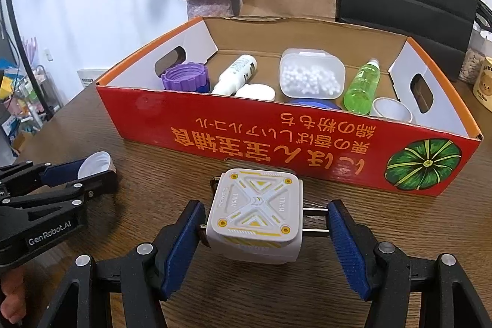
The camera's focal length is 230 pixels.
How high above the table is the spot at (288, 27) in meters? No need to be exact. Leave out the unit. 0.05
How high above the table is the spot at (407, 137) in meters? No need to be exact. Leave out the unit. 0.06
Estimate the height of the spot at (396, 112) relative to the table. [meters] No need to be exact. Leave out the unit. 0.02
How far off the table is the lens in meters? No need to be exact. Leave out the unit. 0.14
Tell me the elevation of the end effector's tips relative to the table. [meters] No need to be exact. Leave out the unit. 0.03
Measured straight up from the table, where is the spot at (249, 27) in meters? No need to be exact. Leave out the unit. 0.05
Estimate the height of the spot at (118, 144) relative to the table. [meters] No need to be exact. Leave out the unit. 0.00
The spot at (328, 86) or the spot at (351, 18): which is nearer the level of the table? spot at (328, 86)
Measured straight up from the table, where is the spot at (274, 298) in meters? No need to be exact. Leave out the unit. 0.00
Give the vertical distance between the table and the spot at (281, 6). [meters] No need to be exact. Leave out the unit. 0.06
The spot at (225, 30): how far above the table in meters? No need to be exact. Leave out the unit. 0.05
